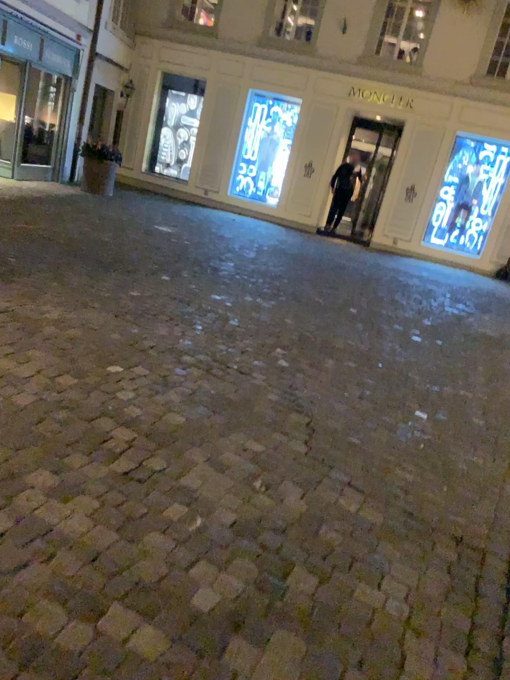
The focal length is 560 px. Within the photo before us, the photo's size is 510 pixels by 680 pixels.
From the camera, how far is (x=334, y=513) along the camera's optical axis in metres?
2.26

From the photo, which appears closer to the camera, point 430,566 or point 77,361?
point 430,566

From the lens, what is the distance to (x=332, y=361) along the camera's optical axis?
4.17m

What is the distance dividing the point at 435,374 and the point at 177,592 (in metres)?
3.47

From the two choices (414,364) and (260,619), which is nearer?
(260,619)

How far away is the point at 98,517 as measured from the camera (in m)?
1.92

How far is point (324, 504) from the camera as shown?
2.30 metres

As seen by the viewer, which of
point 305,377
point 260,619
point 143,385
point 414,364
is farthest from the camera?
point 414,364

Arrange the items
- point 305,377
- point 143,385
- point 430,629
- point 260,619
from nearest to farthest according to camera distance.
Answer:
point 260,619
point 430,629
point 143,385
point 305,377

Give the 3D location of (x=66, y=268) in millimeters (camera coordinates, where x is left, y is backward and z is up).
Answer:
(1659, -4984, 568)

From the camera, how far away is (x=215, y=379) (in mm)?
3299

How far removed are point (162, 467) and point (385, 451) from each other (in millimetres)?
1246

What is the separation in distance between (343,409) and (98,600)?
2.09m

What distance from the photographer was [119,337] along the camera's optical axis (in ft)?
11.8

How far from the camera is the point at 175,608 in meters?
1.62

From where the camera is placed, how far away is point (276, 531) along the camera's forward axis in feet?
6.78

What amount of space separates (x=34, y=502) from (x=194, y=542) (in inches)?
22.0

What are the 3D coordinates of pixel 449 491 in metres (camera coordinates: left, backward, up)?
(-0.92, -2.67, -0.75)

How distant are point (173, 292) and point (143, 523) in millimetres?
3172

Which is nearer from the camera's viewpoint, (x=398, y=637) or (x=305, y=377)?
(x=398, y=637)

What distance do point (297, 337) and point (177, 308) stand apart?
3.23 feet

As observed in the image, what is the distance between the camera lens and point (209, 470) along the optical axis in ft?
7.72

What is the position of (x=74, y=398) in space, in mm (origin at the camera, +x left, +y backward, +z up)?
(856, -2686, -314)
